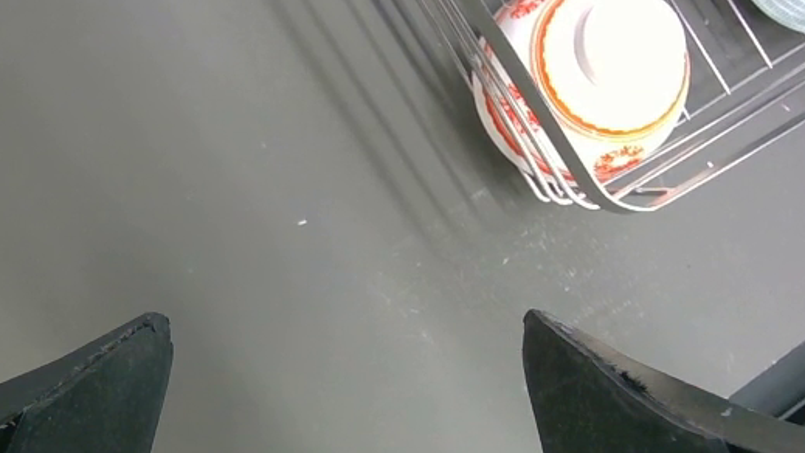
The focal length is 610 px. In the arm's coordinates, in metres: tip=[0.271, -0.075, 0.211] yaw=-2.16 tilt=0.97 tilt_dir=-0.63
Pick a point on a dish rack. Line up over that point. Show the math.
Dish rack: pixel (740, 93)
Spot straight below the gripper: (329, 318)
Gap right in the picture: about 0.252 m
Gap up in the picture: about 0.136 m
Picture right, in the arm's axes = (cos(yaw), sin(yaw)) = (cos(-2.16), sin(-2.16)) = (-0.556, -0.831)
Picture up, in the arm's axes = (-sin(yaw), cos(yaw)) = (0.831, -0.556)
Move = gap right * picture right + gap up * picture up = 0.252 * (-0.556, -0.831) + 0.136 * (0.831, -0.556) = (-0.027, -0.285) m
New position = tip + move = (0.271, -0.075) + (-0.027, -0.285) = (0.244, -0.360) m
Distance to move = sqrt((-0.027)^2 + (-0.285)^2) = 0.286 m
Already lined up (within 0.02 m)? 0.286 >= 0.02, so no
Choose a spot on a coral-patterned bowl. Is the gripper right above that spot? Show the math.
Coral-patterned bowl: pixel (599, 42)
Spot straight below the gripper: (329, 318)
Gap right in the picture: about 0.122 m
Gap up in the picture: about 0.126 m
Picture right, in the arm's axes = (cos(yaw), sin(yaw)) = (cos(-2.16), sin(-2.16)) = (-0.556, -0.831)
Picture up, in the arm's axes = (-sin(yaw), cos(yaw)) = (0.831, -0.556)
Move = gap right * picture right + gap up * picture up = 0.122 * (-0.556, -0.831) + 0.126 * (0.831, -0.556) = (0.037, -0.171) m
New position = tip + move = (0.271, -0.075) + (0.037, -0.171) = (0.308, -0.246) m
Distance to move = sqrt(0.037^2 + (-0.171)^2) = 0.175 m
Lined up (within 0.02 m)? 0.175 >= 0.02, so no
